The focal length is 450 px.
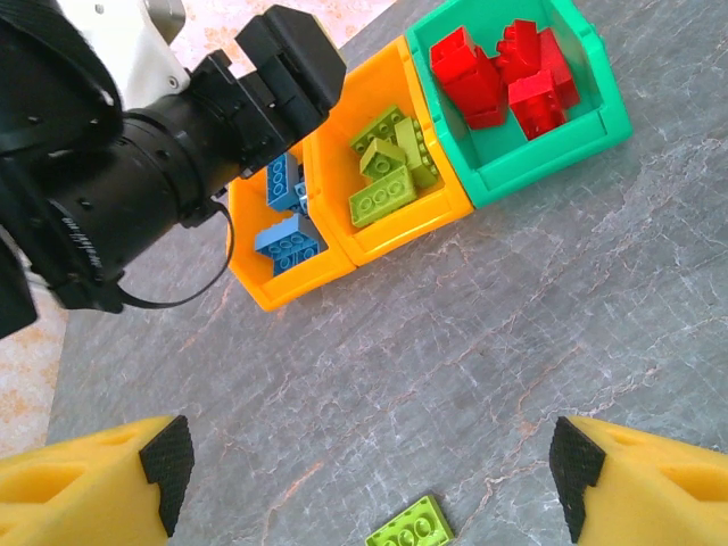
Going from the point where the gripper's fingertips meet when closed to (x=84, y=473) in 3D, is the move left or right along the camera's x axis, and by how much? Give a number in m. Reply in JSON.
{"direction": "left", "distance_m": 0.043}

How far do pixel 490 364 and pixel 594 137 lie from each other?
181 millimetres

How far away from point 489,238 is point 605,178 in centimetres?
9.7

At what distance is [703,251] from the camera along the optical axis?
11.09 inches

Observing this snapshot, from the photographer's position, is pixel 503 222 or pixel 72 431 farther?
pixel 72 431

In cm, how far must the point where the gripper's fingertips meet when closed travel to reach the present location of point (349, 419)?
31.7

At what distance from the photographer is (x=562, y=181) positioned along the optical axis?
0.354 metres

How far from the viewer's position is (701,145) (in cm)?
30.3

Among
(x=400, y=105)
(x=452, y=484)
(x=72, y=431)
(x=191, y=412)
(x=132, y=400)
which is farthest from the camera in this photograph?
(x=72, y=431)

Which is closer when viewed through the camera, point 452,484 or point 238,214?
point 452,484

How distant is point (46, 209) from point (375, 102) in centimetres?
35.0

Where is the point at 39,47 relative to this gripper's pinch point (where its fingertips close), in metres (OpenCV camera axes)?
(-0.114, -0.112, 0.059)

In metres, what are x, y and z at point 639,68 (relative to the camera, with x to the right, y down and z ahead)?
(0.214, -0.158, 0.348)

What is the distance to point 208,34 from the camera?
587 mm

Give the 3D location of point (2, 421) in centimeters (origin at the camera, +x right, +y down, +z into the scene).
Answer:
(-62.8, 26.1, 75.6)

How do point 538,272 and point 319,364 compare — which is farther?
point 319,364

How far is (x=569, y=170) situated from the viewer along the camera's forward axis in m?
0.354

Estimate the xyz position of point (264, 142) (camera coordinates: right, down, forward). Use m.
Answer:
(-0.058, -0.071, 0.248)

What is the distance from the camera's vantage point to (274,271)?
1.576 feet

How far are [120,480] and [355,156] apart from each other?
0.440 m

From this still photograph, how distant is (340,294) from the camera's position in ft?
1.483

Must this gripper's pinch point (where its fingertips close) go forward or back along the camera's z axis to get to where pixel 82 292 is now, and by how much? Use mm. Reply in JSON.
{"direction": "forward", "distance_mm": 101}

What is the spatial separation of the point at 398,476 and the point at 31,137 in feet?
1.049

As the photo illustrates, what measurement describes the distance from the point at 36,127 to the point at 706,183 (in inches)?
14.56

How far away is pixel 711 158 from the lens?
0.297m

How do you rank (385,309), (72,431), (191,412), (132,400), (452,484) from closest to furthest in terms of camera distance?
1. (452,484)
2. (385,309)
3. (191,412)
4. (132,400)
5. (72,431)

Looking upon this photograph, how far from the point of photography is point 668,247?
29.4 centimetres
